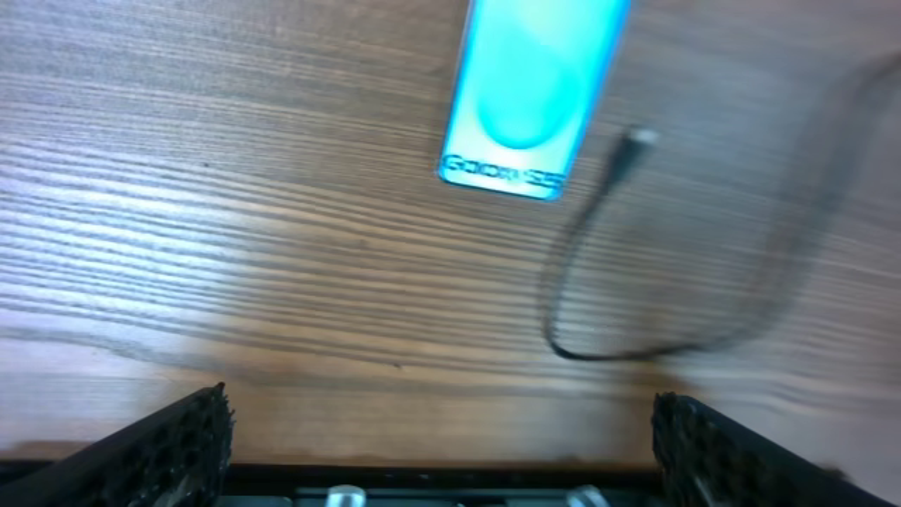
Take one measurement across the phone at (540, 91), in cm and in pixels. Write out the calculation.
Physical size ≈ 7.1 cm
Opposite edges: (457, 75), (594, 102)
Apparent size = √((594 − 457)² + (102 − 75)²) = 140 px
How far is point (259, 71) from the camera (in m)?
0.211
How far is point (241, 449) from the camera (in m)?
0.337
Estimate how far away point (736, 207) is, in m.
0.281
